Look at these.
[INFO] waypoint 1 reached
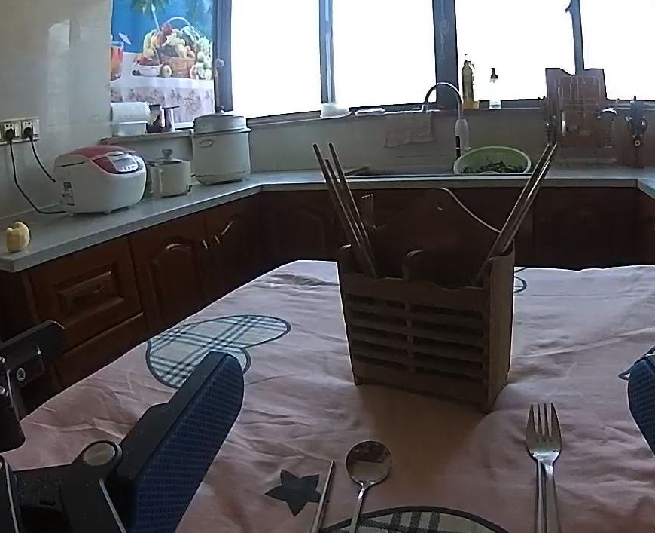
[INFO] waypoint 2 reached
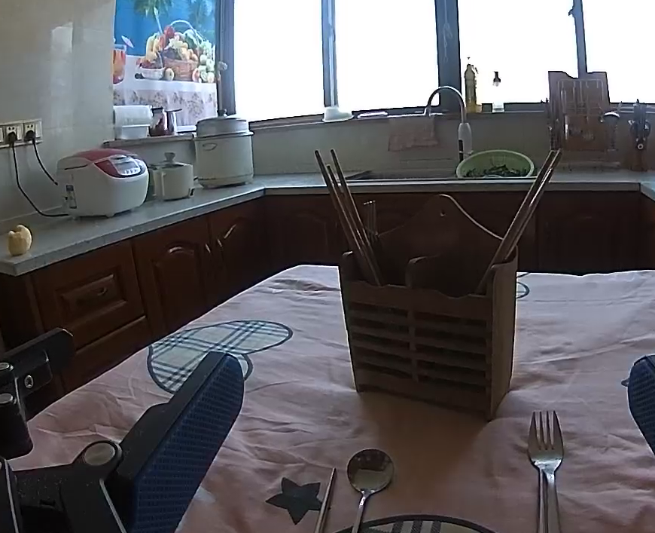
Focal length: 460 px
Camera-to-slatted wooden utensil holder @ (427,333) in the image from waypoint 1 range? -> 39.5 cm.
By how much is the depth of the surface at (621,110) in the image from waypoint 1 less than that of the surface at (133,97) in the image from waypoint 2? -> 43.8 cm.
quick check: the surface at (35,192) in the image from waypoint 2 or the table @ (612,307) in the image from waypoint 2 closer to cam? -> The table @ (612,307) in the image from waypoint 2.
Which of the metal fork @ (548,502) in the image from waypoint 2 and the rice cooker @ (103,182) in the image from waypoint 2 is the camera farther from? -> The rice cooker.
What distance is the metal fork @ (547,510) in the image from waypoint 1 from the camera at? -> 25.1 cm.
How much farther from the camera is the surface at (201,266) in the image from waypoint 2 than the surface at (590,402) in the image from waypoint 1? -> 122.0 cm.
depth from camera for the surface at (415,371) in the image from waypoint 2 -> 41.2 cm.
